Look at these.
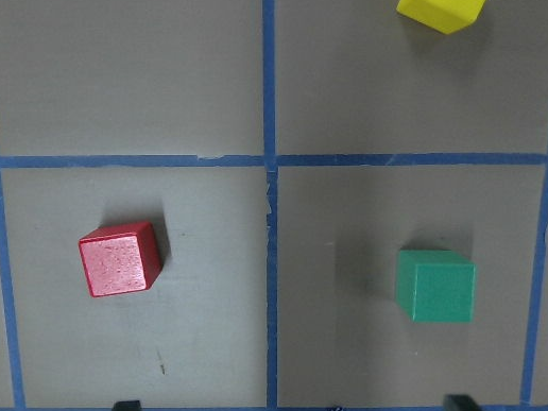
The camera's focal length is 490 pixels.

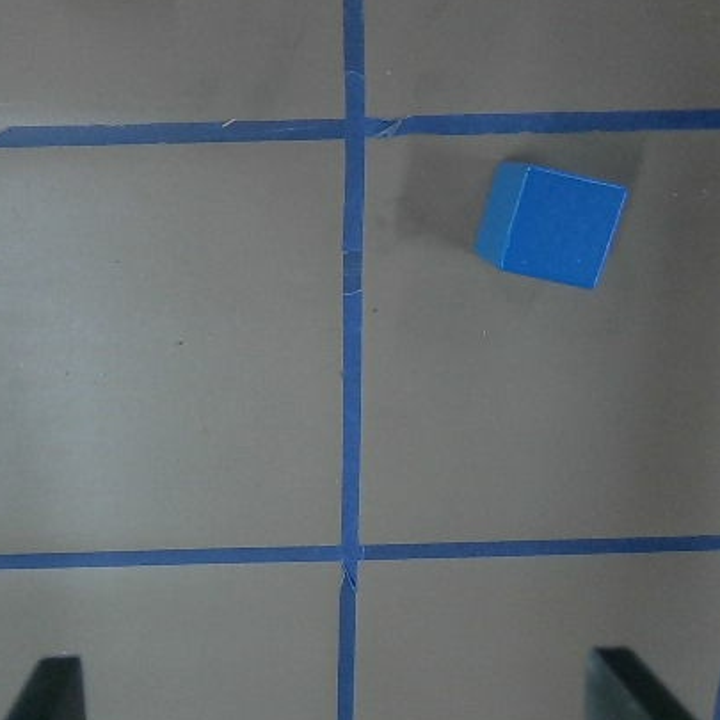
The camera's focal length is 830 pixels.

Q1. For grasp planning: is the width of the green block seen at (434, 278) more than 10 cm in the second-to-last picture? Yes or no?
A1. No

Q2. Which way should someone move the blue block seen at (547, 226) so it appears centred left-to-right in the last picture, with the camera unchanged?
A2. Left

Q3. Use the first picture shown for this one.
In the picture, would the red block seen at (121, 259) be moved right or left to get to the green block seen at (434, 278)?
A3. Right

